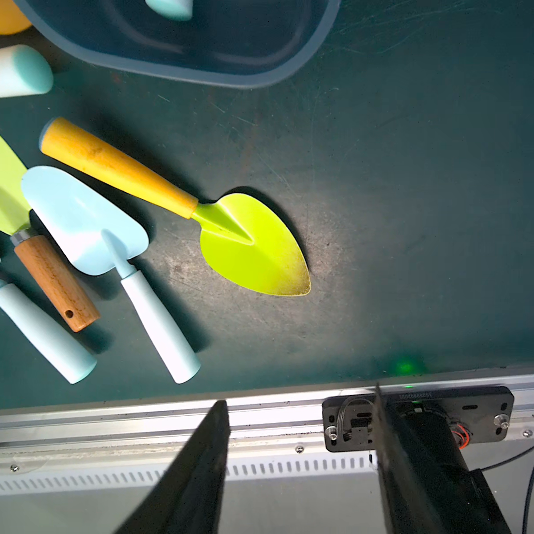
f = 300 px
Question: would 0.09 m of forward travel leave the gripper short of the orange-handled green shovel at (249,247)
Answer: yes

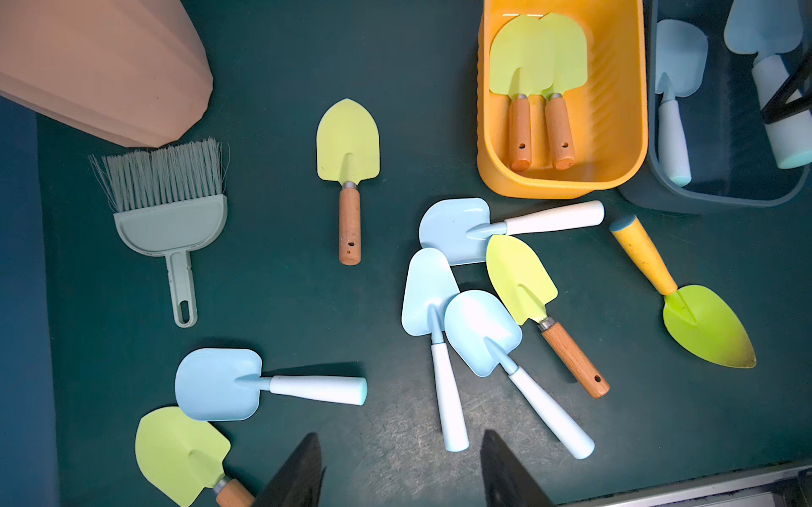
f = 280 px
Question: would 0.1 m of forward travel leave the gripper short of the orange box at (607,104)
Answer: yes

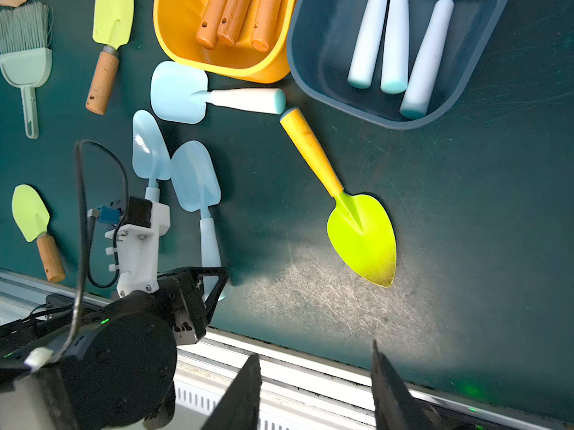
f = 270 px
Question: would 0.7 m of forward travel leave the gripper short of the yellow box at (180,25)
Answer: no

